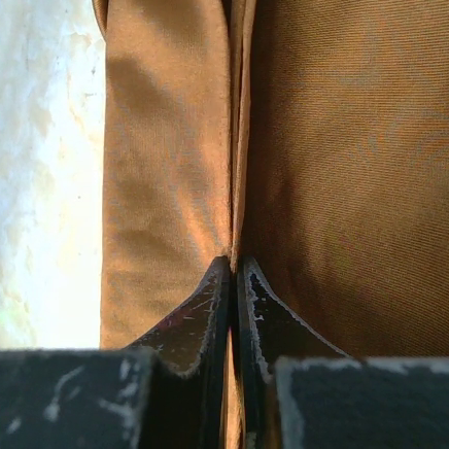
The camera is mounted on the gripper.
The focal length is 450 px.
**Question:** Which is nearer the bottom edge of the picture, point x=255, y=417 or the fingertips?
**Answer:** Point x=255, y=417

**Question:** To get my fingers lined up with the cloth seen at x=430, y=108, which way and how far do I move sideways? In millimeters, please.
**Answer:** Right 50mm

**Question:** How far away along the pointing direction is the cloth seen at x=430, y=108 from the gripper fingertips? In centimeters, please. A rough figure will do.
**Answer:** Approximately 1cm

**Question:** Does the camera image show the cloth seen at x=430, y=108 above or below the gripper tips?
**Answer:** Above

